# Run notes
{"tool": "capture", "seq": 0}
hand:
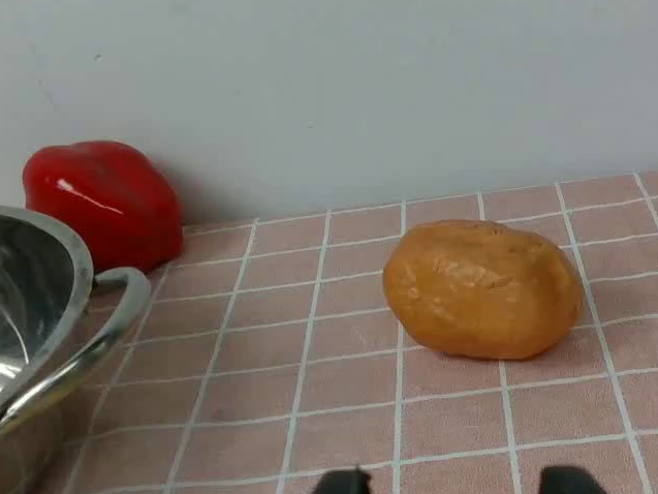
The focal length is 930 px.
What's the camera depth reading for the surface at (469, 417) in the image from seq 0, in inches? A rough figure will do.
15 inches

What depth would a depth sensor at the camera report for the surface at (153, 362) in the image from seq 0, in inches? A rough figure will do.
19 inches

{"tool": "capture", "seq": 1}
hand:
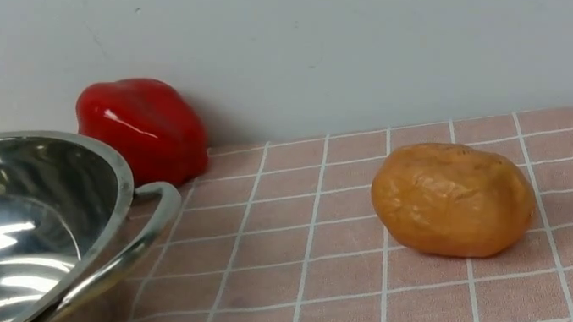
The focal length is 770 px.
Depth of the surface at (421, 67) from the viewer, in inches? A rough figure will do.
21 inches

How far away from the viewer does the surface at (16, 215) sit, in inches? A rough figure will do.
18 inches

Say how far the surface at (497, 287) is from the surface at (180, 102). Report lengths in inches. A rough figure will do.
11 inches

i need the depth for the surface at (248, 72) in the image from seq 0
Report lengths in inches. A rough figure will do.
21 inches

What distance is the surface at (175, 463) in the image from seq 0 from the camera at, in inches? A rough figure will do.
16 inches

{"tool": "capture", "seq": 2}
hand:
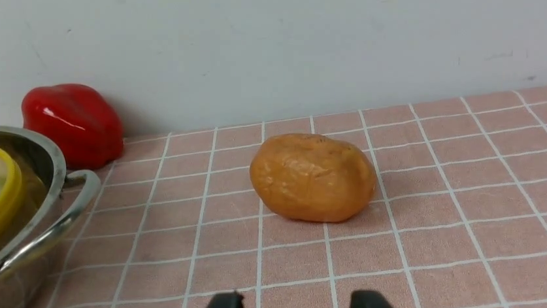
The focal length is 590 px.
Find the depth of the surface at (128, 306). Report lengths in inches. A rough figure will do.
15 inches

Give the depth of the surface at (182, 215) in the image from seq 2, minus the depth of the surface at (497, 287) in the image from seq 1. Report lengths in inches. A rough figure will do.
3 inches

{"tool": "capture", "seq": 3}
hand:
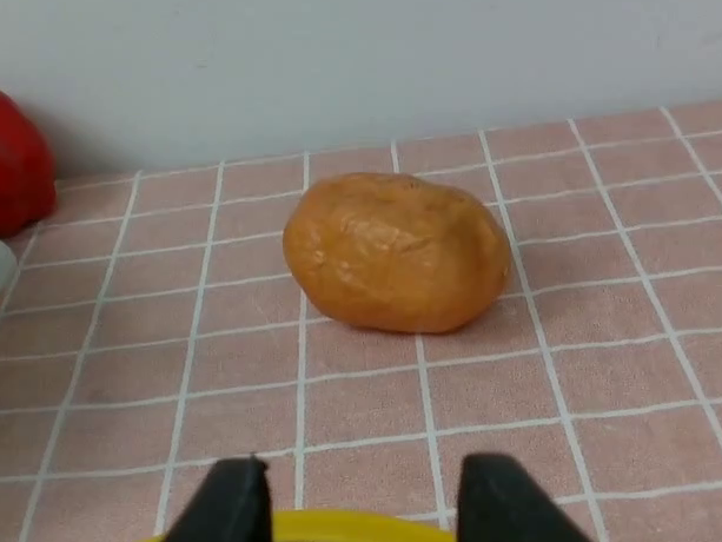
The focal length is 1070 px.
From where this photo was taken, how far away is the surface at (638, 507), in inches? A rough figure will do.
13 inches

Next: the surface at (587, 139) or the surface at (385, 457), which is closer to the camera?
The surface at (385, 457)

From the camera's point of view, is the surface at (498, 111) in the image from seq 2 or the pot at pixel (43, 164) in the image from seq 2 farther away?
The surface at (498, 111) in the image from seq 2

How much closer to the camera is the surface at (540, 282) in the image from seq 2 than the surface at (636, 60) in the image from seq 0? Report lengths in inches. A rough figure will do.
7 inches

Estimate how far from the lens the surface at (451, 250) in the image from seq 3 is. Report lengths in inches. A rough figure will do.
15 inches

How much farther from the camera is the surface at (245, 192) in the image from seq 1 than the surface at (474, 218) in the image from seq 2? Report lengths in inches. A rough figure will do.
6 inches

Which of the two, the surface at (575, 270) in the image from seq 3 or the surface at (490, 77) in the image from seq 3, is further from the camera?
The surface at (490, 77) in the image from seq 3

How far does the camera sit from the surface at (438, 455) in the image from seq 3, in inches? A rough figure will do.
14 inches

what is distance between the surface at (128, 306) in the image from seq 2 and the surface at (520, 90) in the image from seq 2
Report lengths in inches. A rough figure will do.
15 inches

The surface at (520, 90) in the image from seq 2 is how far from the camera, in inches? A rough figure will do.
20 inches

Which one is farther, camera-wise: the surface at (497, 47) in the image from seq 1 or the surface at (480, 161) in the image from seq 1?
The surface at (497, 47) in the image from seq 1

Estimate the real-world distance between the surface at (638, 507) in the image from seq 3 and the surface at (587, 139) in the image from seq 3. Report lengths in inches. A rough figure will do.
9 inches

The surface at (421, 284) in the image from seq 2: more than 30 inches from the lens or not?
No

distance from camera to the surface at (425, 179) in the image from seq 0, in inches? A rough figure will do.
22 inches

